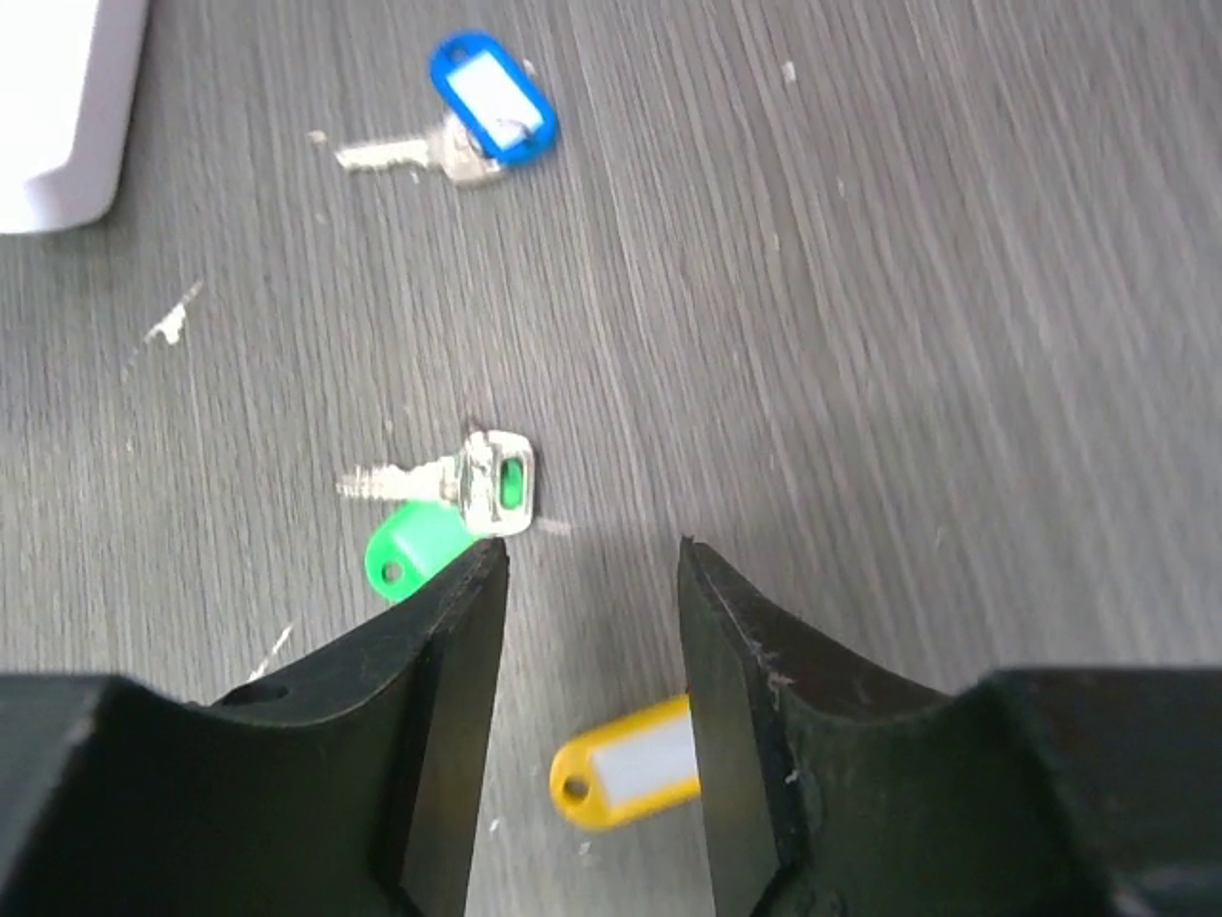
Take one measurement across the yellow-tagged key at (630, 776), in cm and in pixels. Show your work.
Actual size ≈ 2.3 cm
Endpoints: (610, 722), (645, 817)
Apparent size = √((645 − 610)² + (817 − 722)²) = 101 px
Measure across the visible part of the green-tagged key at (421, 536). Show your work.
Actual size ≈ 3.0 cm
Endpoints: (369, 582), (454, 508)
Apparent size = √((454 − 369)² + (582 − 508)²) = 113 px
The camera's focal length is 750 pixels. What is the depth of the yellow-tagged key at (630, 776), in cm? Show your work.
Distance = focal length × actual size ÷ apparent size = 750 × 2.3 ÷ 101 = 17.1 cm
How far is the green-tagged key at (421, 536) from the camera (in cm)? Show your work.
Distance = focal length × actual size ÷ apparent size = 750 × 3.0 ÷ 113 = 19.9 cm
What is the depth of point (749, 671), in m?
0.082
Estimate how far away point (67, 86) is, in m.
0.207
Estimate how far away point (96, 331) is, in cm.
22.0
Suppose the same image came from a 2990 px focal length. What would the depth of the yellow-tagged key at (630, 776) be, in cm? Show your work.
Distance = focal length × actual size ÷ apparent size = 2990 × 2.3 ÷ 101 = 68.1 cm
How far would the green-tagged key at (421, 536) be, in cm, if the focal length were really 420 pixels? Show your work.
Distance = focal length × actual size ÷ apparent size = 420 × 3.0 ÷ 113 = 11.2 cm
